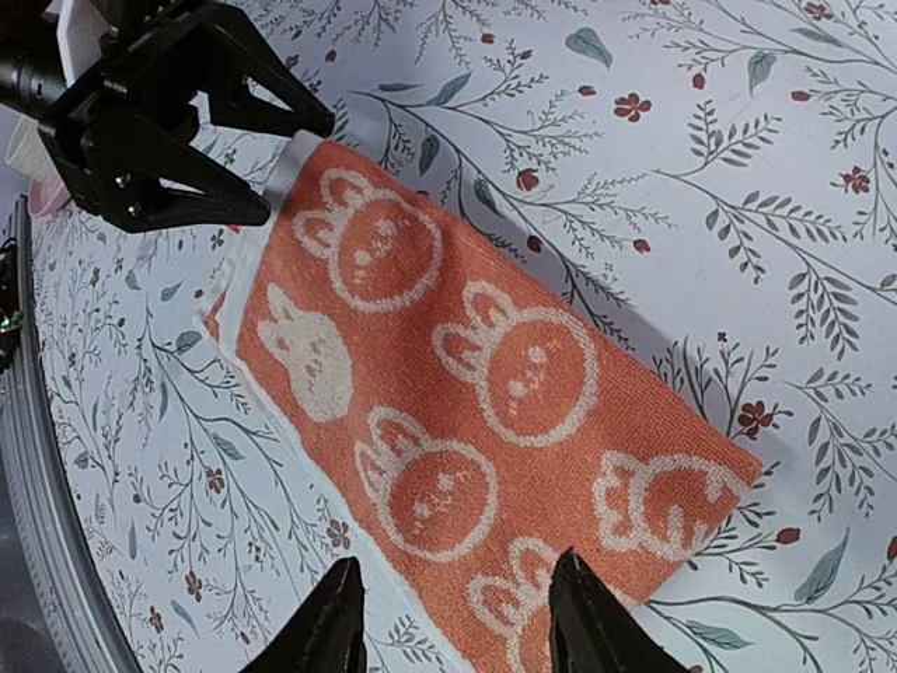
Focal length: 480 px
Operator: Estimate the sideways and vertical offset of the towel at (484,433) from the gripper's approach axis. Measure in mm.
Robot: The gripper should go 11 mm right and 20 mm down.
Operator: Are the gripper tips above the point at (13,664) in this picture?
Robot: Yes.
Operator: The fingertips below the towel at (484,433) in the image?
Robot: Yes.
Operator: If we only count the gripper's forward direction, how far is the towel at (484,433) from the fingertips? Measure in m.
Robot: Looks like 0.079 m.
